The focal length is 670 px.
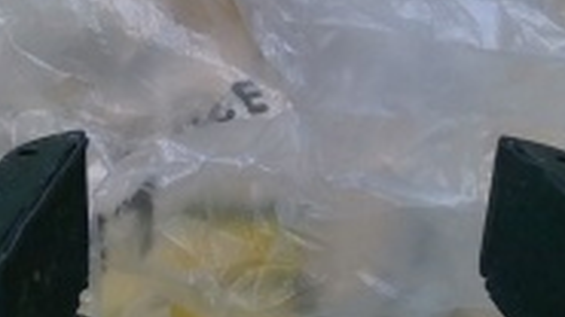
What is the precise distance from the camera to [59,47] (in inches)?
9.25

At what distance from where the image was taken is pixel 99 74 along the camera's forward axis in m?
0.236

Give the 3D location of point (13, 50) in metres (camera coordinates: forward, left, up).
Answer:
(0.233, 0.098, 0.040)

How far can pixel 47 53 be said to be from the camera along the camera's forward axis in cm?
23.4

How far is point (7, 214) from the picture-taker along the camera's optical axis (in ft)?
0.251

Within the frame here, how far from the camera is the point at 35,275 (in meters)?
0.080

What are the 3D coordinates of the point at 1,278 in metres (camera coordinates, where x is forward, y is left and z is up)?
(0.069, 0.030, -0.013)

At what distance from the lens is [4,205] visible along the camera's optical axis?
7.9 centimetres

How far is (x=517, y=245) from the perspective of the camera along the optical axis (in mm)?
89

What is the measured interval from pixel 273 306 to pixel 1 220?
0.351 ft

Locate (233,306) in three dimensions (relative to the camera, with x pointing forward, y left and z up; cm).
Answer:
(16.9, 1.3, -3.7)

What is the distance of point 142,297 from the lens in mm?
163

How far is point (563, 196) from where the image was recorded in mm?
79
